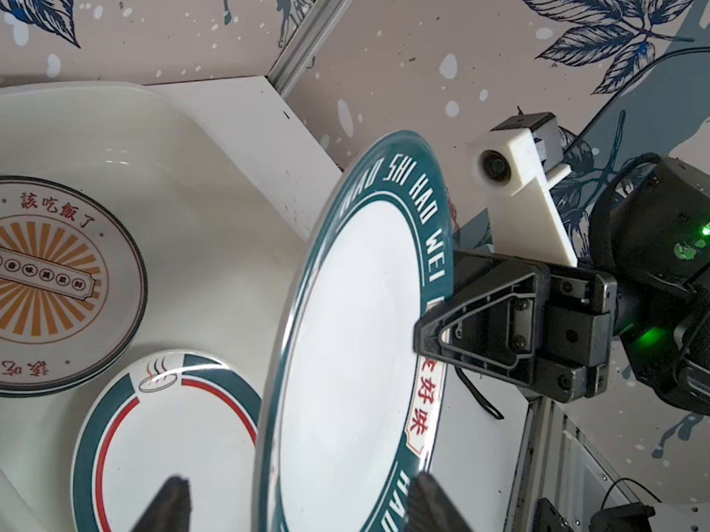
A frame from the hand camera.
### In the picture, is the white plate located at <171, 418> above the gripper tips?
yes

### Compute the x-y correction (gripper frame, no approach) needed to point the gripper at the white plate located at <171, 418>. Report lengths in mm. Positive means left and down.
(+103, +210)

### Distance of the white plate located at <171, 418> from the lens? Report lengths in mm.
377

